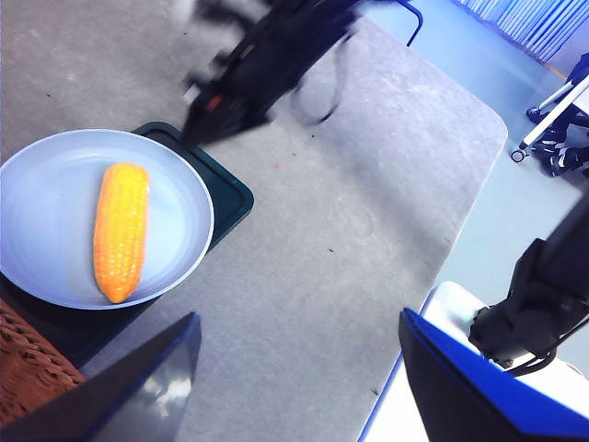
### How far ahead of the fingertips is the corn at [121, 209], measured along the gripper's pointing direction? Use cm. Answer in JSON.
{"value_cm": 28.4}

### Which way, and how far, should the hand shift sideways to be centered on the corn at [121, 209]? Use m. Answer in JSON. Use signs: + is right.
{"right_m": -0.177}

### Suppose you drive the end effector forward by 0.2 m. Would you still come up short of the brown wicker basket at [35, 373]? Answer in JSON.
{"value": false}

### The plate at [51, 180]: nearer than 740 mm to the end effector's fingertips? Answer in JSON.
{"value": true}

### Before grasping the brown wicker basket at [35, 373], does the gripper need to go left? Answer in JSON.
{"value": true}

